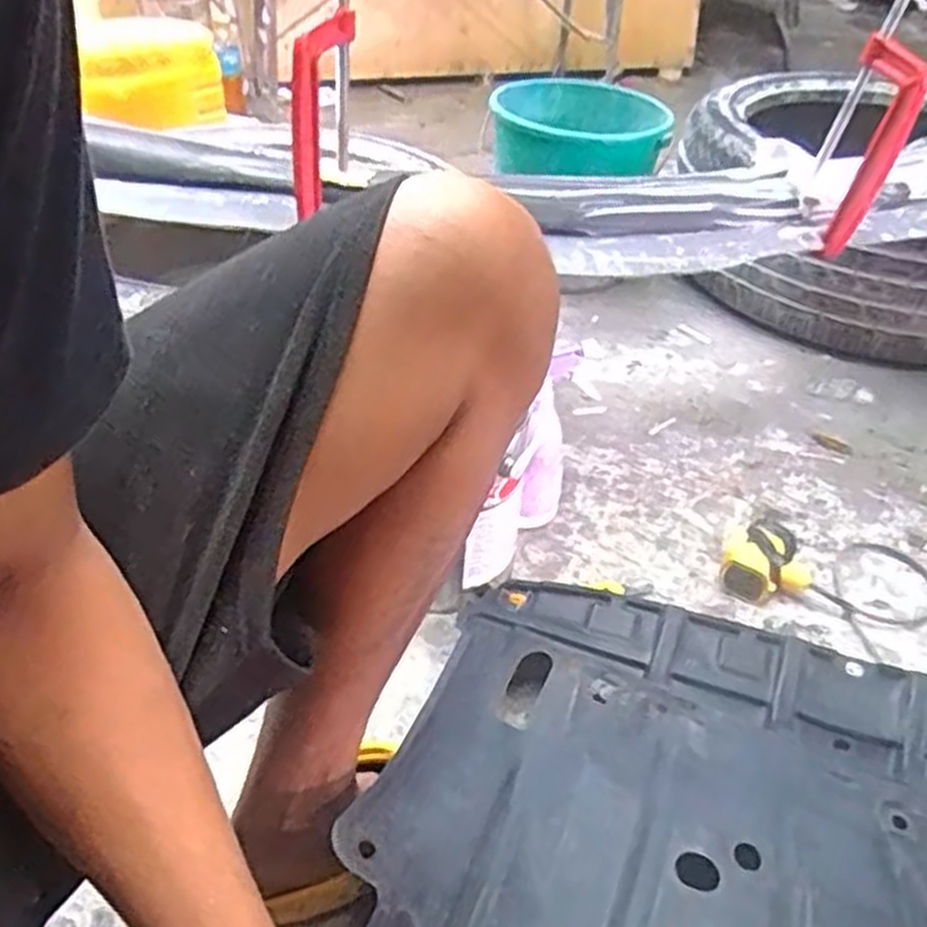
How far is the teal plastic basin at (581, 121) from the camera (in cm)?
131.3
